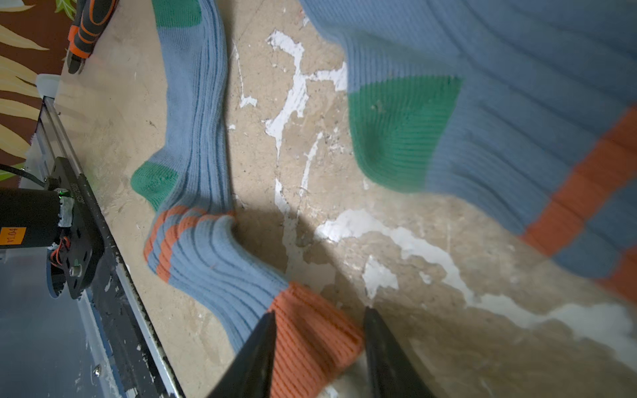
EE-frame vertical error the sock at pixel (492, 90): up 8.4 centimeters
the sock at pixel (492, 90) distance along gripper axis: 2.2 centimeters
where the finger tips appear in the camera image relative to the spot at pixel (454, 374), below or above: above
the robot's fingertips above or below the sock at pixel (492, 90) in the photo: below
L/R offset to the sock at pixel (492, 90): right 6.0 centimeters
